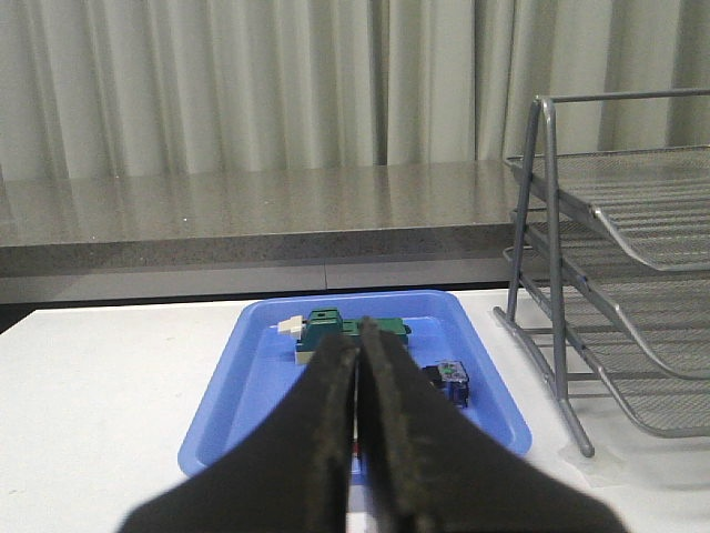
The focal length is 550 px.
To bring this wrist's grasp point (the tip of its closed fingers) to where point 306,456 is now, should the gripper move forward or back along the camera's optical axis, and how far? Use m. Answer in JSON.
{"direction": "back", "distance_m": 0.050}

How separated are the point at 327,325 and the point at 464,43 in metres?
0.738

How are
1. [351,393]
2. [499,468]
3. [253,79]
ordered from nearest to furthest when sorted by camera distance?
[499,468], [351,393], [253,79]

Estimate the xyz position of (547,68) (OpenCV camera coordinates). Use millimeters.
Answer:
(399, -366, 1149)

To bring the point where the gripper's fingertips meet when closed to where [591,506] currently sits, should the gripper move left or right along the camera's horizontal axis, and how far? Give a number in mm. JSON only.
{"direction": "right", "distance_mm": 23}

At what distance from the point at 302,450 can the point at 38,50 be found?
131.8 centimetres

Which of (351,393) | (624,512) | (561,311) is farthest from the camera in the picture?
(561,311)

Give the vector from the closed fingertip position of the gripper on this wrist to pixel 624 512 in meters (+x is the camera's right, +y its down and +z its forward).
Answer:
(0.179, 0.146, 0.253)

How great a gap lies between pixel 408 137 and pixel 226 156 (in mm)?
393

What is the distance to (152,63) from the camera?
1.141 m

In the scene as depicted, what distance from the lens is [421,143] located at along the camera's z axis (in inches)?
45.45

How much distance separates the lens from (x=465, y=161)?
1.160 m

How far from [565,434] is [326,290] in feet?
1.278

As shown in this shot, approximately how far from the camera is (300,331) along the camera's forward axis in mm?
566

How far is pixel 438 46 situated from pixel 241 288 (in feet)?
2.085

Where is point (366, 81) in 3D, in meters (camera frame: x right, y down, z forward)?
(0.021, -0.320, 1.082)

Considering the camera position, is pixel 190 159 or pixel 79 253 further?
pixel 190 159

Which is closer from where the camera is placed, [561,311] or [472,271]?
[561,311]

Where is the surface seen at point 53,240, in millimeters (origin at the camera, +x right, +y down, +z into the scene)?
(-410, -5, 749)

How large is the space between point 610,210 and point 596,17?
742 mm

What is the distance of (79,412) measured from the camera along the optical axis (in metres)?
0.518

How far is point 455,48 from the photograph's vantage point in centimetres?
107.8

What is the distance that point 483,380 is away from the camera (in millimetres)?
483

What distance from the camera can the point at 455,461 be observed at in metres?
0.065

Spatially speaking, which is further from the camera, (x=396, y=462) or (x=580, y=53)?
(x=580, y=53)

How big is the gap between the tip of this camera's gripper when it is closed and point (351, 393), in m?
0.023

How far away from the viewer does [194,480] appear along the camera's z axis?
0.062 m
